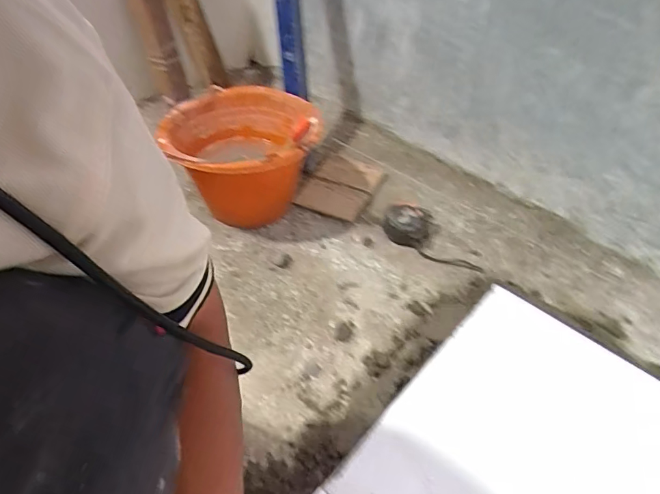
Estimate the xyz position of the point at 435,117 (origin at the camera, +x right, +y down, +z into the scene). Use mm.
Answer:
(228, -280, 1003)

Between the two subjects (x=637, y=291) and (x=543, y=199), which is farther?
(x=543, y=199)

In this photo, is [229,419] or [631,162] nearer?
[229,419]

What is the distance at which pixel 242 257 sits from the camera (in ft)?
2.585

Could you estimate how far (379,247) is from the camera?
83.2 cm

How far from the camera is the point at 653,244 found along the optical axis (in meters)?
0.800

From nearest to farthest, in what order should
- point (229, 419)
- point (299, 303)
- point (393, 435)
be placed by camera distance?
point (229, 419), point (393, 435), point (299, 303)

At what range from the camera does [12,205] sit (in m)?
0.163

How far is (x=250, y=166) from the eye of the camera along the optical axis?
2.274 feet

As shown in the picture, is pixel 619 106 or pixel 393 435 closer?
pixel 393 435

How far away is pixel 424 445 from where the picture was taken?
53.1cm

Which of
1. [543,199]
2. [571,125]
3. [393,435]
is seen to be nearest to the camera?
[393,435]

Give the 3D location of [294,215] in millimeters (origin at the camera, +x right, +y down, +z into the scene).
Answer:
(-65, -58, 861)

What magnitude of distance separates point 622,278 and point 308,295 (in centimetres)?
54.7

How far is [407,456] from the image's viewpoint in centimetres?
52.3

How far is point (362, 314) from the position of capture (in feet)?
2.372

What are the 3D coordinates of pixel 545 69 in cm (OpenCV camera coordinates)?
(37.8, -31.1, 81.4)

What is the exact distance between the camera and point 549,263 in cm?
83.3

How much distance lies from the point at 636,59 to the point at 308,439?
756 mm

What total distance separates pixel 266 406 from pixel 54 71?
0.515 m

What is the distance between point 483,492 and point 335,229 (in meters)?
0.484

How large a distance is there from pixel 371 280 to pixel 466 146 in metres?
0.400

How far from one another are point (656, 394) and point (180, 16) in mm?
1048
